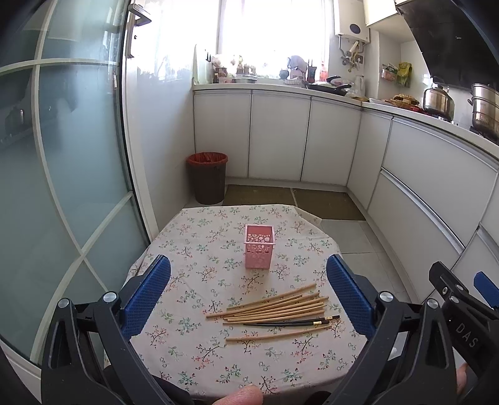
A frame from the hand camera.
Quick one: the pink perforated holder @ (258, 251) wider than 0.1 m? True or false?
false
Is the brown bin @ (207, 178) closer to the camera than the pink perforated holder @ (258, 251)? Answer closer if so, farther if not.
farther
Moving the pink perforated holder @ (258, 251) toward the brown bin @ (207, 178): up or down, as seen in the picture?
up
